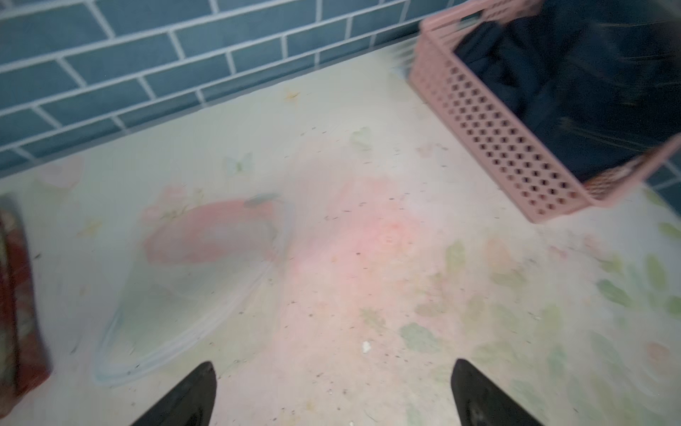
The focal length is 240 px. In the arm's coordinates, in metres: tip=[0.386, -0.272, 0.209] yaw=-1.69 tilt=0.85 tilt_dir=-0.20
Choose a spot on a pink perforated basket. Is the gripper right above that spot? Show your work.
Pink perforated basket: pixel (547, 192)
Spot straight below the gripper: (312, 345)
Offset right in the image ≈ 0.300 m
Offset up in the image ≈ 0.170 m
Image right, in the arm's axes = (cos(yaw), sin(yaw)) = (cos(-1.69), sin(-1.69)) = (-0.119, -0.993)
Image up, in the arm's axes = (-sin(yaw), cos(yaw)) = (0.993, -0.119)
Move = offset right × image right + offset up × image up = 0.300 × (-0.119, -0.993) + 0.170 × (0.993, -0.119) = (0.133, -0.318) m
Target = tip + move = (0.386, -0.272) + (0.133, -0.318) = (0.519, -0.590) m
Distance to move = √(0.133² + (-0.318)²) = 0.345 m
Lined up (within 0.02 m)? 0.345 ≥ 0.02, so no
